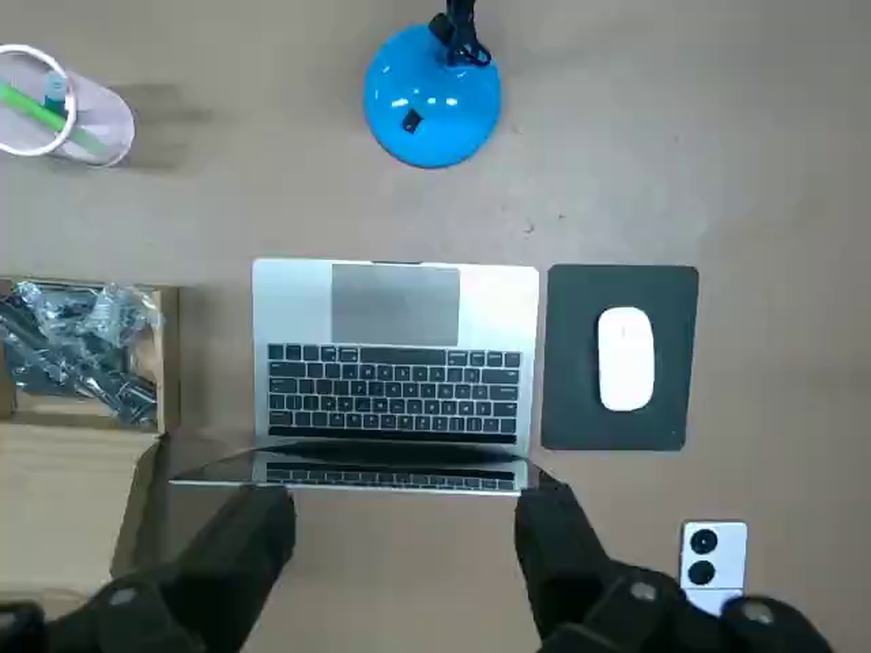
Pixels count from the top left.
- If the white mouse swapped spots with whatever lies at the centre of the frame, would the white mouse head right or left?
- left
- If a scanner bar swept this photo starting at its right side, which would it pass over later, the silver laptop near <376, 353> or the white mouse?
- the silver laptop
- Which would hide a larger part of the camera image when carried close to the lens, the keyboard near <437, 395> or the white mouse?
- the keyboard
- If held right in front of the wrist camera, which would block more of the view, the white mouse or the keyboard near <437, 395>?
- the keyboard
